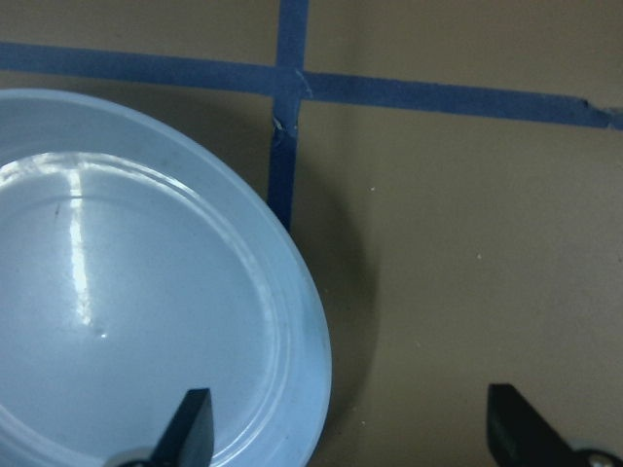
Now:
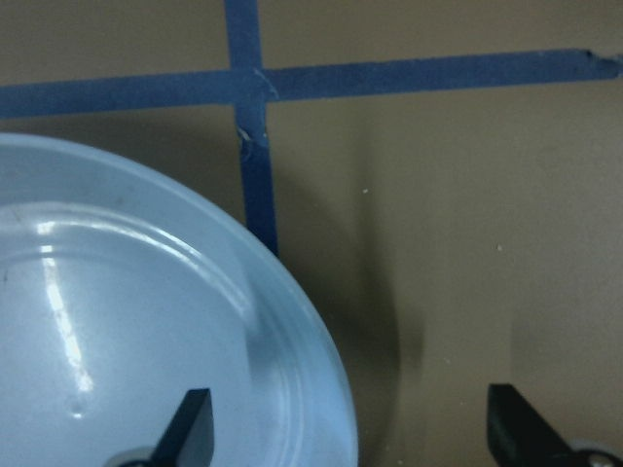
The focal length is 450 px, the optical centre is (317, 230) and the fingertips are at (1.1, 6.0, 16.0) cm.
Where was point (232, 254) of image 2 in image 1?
[251, 224]
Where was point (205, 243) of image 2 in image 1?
[230, 211]
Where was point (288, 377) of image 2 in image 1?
[281, 334]
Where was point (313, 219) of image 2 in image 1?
[324, 205]
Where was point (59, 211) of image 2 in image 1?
[112, 163]
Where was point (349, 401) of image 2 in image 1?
[328, 364]
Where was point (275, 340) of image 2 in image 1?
[276, 301]
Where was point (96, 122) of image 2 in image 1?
[155, 93]
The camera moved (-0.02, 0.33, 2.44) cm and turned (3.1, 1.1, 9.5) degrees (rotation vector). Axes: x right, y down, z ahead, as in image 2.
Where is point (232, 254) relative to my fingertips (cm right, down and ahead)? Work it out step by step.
In image 1: (251, 224)
Lens distortion: small
With the camera's turn undone = (251, 224) rotated by (-3.1, -1.1, -9.5) degrees = (244, 260)
Disparity in x = 244 - 232 = 12 px
Pixels from centre = 244 - 317 = -73 px
Depth = (focal length * move right - pixels from centre * move ahead) / disparity = (450 * (-0.02) - (-73) * 2.44) / 12 = (-9 - (-178.12)) / 12 = 169.12 / 12 = 14.1 cm
Right of the camera = (x - centre x) * depth / focal length = (232 - 317) * 14.1 / 450 = -2.7 cm
Down from the camera = (y - centre y) * depth / focal length = (254 - 230) * 14.1 / 450 = 0.8 cm
From the fingertips = (right, down, depth) - fingertips = (-2.7, 0.8, 14.1) - (1.1, 6.0, 16.0) = (-3.8, -5.2, -1.9) cm
Between the fingers? no
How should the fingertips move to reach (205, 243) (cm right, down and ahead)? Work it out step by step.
In image 1: (230, 211)
Lens distortion: small
With the camera's turn undone = (230, 211) rotated by (-3.1, -1.1, -9.5) degrees = (221, 251)
Disparity in x = 221 - 205 = 16 px
Pixels from centre = 221 - 317 = -96 px
Depth = (focal length * move right - pixels from centre * move ahead) / disparity = (450 * (-0.02) - (-96) * 2.44) / 16 = (-9 - (-234.24)) / 16 = 225.24 / 16 = 14.1 cm
Right of the camera = (x - centre x) * depth / focal length = (205 - 317) * 14.1 / 450 = -3.5 cm
Down from the camera = (y - centre y) * depth / focal length = (243 - 230) * 14.1 / 450 = 0.4 cm
From the fingertips = (right, down, depth) - fingertips = (-3.5, 0.4, 14.1) - (1.1, 6.0, 16.0) = (-4.6, -5.6, -1.9) cm
Between the fingers? no
